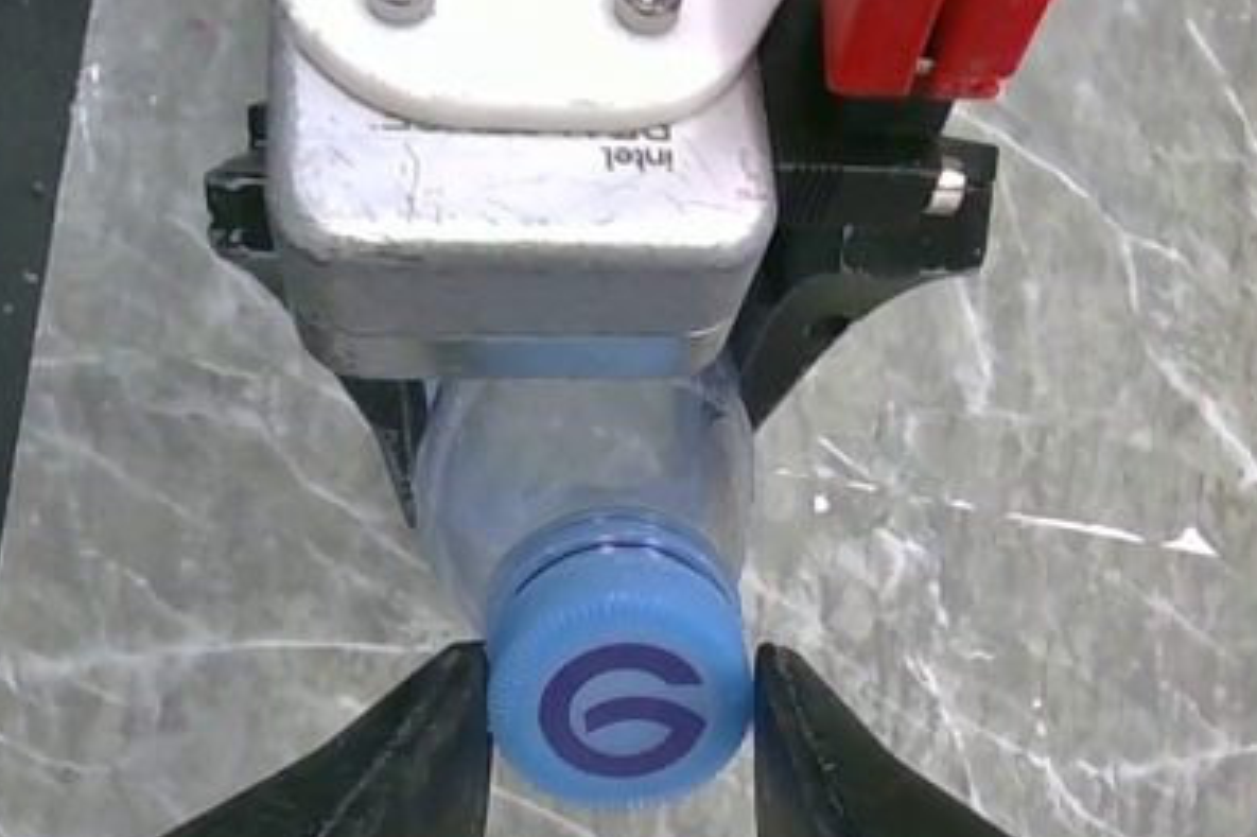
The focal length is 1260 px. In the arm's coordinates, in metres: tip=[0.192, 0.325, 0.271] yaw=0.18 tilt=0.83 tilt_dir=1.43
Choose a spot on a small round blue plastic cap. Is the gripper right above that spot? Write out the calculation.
Small round blue plastic cap: pixel (622, 673)
Going straight down, the gripper lands at: (618, 676)
Error right in the picture ≈ -0.002 m
Error up in the picture ≈ 0.001 m
Picture right, in the arm's axes = (cos(yaw), sin(yaw)) = (cos(0.18), sin(0.18)) = (0.984, 0.179)
Picture up, in the arm's axes = (-sin(yaw), cos(yaw)) = (-0.179, 0.984)
Move = error right · picture right + error up · picture up = -0.002 · (0.984, 0.179) + 0.001 · (-0.179, 0.984) = (-0.002, 0.001) m
Target = tip + move = (0.192, 0.325) + (-0.002, 0.001) = (0.190, 0.326) m
Length of the move = √((-0.002)² + 0.001²) = 0.002 m
Lined up (within 0.02 m)? 0.002 < 0.02, so yes
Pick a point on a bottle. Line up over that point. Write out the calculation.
Bottle: pixel (580, 504)
Going straight down, the gripper lands at: (618, 676)
Error right in the picture ≈ -0.004 m
Error up in the picture ≈ 0.020 m
Picture right, in the arm's axes = (cos(yaw), sin(yaw)) = (cos(0.18), sin(0.18)) = (0.984, 0.179)
Picture up, in the arm's axes = (-sin(yaw), cos(yaw)) = (-0.179, 0.984)
Move = error right · picture right + error up · picture up = -0.004 · (0.984, 0.179) + 0.020 · (-0.179, 0.984) = (-0.008, 0.019) m
Target = tip + move = (0.192, 0.325) + (-0.008, 0.019) = (0.184, 0.344) m
Length of the move = √((-0.008)² + 0.019²) = 0.021 m
Lined up before moving (within 0.02 m)? 0.021 ≥ 0.02, so no
